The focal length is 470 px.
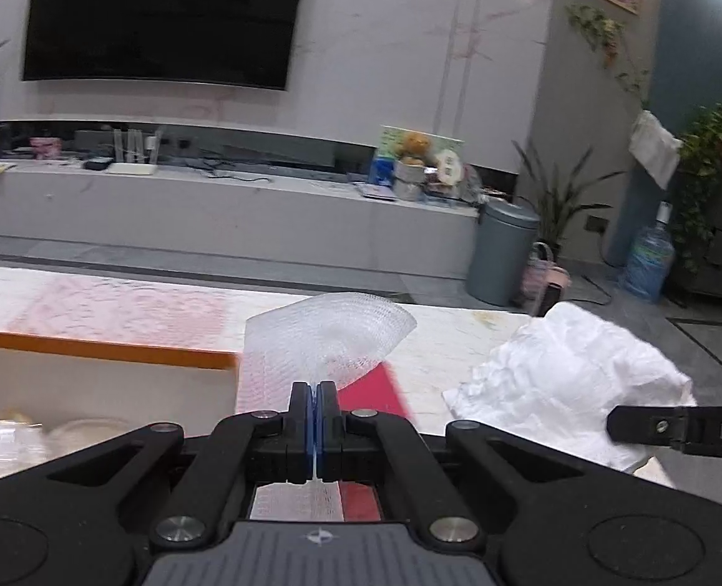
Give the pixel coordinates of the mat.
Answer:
[131, 296]

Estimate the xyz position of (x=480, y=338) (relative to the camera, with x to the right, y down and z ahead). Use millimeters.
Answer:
(184, 70, 700)

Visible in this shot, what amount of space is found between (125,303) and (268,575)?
630 mm

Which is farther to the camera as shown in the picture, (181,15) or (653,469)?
(181,15)

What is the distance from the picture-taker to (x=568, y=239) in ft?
7.801

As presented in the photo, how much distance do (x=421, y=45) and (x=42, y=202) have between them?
172.6 cm

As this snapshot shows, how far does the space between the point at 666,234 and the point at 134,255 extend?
271.2 cm

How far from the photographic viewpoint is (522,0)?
1769 mm

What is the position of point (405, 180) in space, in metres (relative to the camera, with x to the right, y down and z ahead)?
(0.191, -0.474, 1.932)

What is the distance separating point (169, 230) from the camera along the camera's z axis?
67.44 inches

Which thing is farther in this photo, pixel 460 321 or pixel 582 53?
pixel 582 53

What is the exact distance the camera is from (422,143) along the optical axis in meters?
1.939

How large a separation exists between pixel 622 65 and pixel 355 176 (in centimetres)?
158.7

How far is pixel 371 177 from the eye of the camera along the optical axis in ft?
6.612

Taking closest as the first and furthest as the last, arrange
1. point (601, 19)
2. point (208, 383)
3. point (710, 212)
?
point (208, 383) < point (601, 19) < point (710, 212)

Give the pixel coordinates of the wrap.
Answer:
(323, 333)

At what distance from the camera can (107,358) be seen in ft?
1.074

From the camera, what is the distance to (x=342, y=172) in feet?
6.647

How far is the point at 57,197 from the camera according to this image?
1.555 meters
